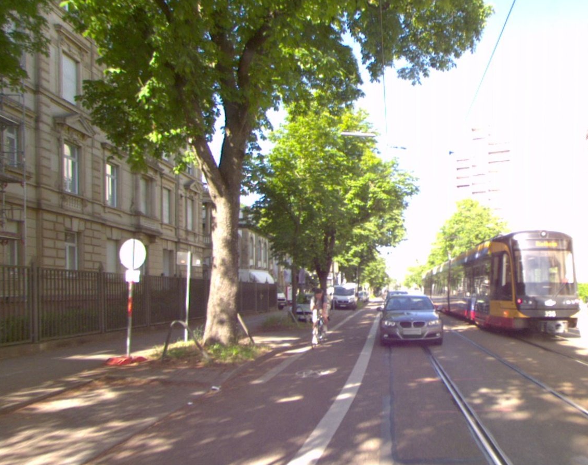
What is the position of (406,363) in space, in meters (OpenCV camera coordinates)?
(2.52, 2.89, 9.94)

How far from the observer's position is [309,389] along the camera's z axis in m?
8.15

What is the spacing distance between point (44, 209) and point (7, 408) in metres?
15.8

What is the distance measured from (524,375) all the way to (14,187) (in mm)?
19752

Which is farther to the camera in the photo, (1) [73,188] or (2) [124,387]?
(1) [73,188]

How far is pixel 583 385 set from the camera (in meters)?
6.72

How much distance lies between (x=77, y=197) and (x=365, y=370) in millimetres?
18304

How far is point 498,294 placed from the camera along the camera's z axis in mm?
13701

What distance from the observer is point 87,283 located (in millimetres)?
14385

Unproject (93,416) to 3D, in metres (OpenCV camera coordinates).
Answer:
(-2.66, 2.61, 7.17)

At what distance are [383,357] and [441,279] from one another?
20701mm

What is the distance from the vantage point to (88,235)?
24.6m

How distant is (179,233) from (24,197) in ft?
42.7

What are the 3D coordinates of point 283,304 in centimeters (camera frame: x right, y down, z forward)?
(-41, 545, 3637)

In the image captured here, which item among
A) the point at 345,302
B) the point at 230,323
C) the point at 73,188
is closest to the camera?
the point at 230,323

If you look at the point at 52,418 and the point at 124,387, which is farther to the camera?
the point at 124,387

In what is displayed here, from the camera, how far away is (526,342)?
12.9 meters

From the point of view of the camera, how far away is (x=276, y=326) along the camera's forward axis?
19548 mm

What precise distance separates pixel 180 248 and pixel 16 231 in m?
13.2

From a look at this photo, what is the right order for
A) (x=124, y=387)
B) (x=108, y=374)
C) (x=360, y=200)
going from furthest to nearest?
(x=360, y=200) → (x=108, y=374) → (x=124, y=387)

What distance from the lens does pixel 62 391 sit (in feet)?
27.7

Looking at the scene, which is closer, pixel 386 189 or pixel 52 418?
pixel 52 418

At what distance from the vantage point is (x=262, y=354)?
11.7 metres
